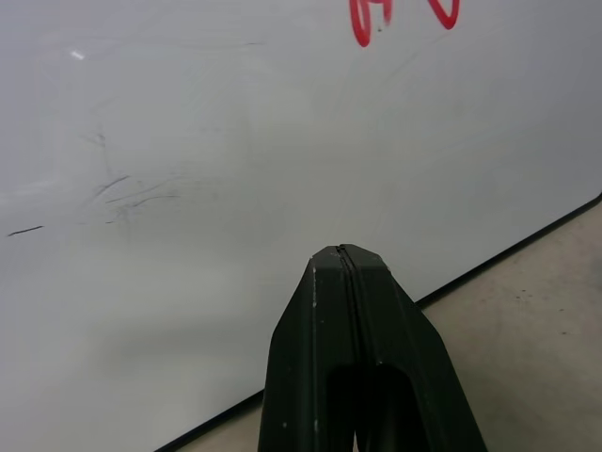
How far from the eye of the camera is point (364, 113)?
0.13 meters

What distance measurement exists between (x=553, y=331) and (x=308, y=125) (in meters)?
0.13

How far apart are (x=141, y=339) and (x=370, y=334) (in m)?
0.08

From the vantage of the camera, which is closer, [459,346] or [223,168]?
[223,168]

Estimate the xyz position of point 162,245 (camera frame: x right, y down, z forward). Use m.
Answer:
(-0.041, 0.005, 0.110)

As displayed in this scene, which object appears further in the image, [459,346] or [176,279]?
[459,346]

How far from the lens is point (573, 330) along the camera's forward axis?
5.94 inches

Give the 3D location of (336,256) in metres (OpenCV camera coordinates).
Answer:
(0.008, 0.007, 0.088)

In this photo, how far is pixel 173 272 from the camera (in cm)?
11.2

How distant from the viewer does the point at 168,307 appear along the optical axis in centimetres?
11.3

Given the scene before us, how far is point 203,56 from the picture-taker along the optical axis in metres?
0.10

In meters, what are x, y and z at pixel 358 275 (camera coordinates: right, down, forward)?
(0.012, 0.010, 0.076)

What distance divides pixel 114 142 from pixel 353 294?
0.08m

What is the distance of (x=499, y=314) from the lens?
159 millimetres

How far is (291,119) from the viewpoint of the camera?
0.12 metres

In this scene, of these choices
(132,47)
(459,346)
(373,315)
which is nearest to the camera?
(373,315)

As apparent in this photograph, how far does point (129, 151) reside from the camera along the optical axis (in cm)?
10.3

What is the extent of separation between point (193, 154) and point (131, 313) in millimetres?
51

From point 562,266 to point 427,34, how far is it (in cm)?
12.6

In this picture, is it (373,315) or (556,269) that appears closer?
(373,315)

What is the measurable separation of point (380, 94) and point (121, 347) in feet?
0.39

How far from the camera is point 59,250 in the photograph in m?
0.10

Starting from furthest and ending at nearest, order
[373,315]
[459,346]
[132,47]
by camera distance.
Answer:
1. [459,346]
2. [132,47]
3. [373,315]
